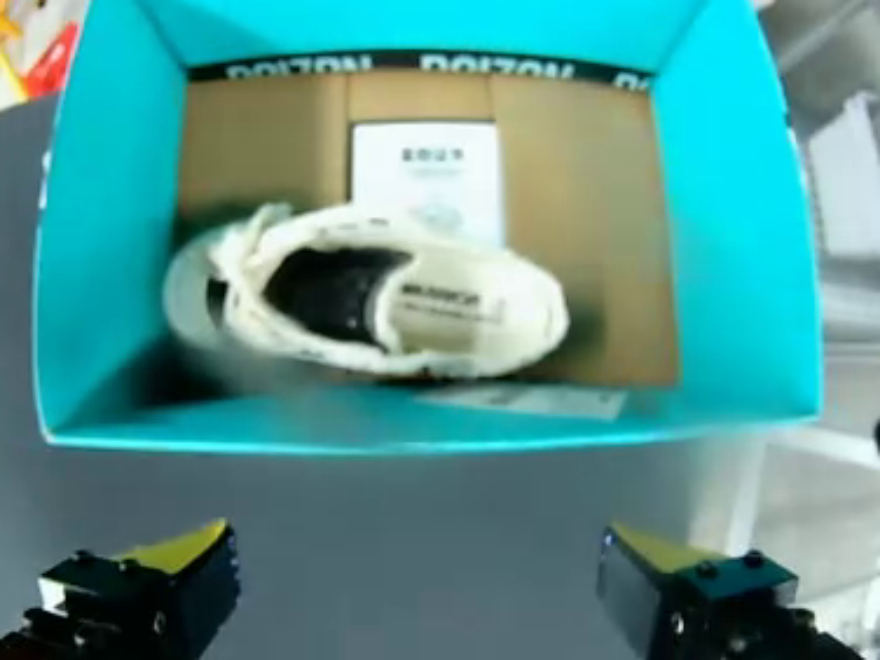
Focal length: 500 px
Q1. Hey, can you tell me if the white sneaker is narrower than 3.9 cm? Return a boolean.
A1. false

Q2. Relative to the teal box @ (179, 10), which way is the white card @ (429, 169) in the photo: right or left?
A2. right

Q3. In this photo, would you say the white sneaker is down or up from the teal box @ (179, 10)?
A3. down

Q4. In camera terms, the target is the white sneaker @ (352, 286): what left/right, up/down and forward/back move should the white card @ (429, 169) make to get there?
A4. 4.4 cm left, 9.9 cm down and 7.4 cm back

